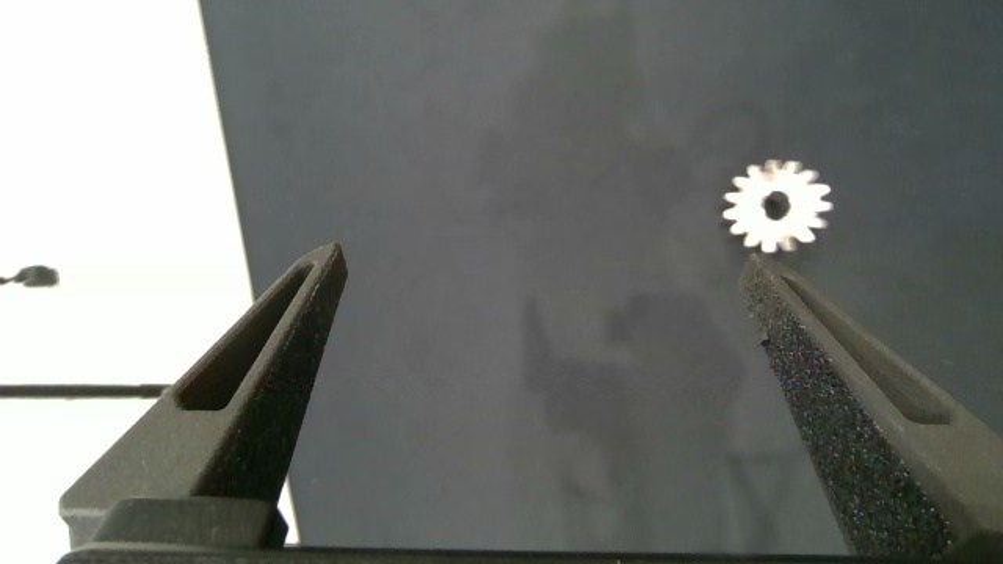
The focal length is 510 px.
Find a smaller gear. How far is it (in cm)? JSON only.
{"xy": [778, 201], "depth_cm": 27.6}
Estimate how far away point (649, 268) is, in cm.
32.0
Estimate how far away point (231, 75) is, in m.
0.407
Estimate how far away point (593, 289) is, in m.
0.330
